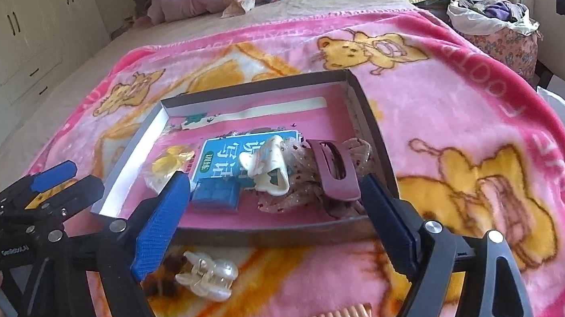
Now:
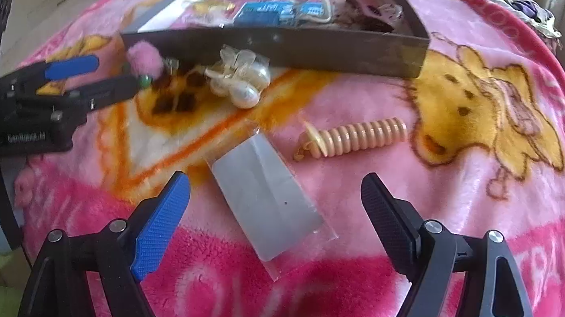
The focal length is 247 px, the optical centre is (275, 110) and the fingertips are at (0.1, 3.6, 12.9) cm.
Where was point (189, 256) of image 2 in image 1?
out of view
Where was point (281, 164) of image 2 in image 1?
out of view
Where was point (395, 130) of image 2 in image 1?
out of view
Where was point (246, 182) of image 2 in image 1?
out of view
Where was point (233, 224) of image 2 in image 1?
out of view
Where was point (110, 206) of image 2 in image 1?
out of view
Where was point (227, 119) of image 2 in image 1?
[208, 307]
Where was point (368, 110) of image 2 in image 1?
[334, 294]
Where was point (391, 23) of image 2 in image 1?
[358, 178]
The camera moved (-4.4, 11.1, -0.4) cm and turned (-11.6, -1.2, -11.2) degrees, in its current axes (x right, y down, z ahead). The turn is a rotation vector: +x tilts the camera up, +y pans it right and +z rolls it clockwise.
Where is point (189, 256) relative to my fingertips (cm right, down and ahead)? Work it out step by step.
Same point in image 1: out of view, so can't triangulate
Depth by eye ≈ 11.4 cm
Right of the camera ≈ -4.8 cm
Down from the camera ≈ 8.2 cm
From the fingertips = (right, down, depth) - fingertips = (-4.8, 8.2, 11.4) - (0.1, 3.6, 12.9) = (-4.9, 4.6, -1.5) cm
If I closed now, would that point be between the fingertips? no
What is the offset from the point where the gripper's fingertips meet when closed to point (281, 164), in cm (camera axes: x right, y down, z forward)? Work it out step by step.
Same point in image 1: out of view, so can't triangulate
Depth by eye ≈ 13.3 cm
Right of the camera = (x - centre x) * depth / focal length = (281 - 275) * 13.3 / 247 = 0.3 cm
Down from the camera = (y - centre y) * depth / focal length = (164 - 110) * 13.3 / 247 = 2.9 cm
From the fingertips = (right, down, depth) - fingertips = (0.3, 2.9, 13.3) - (0.1, 3.6, 12.9) = (0.2, -0.7, 0.4) cm
If I closed now, would that point be between the fingertips? maybe
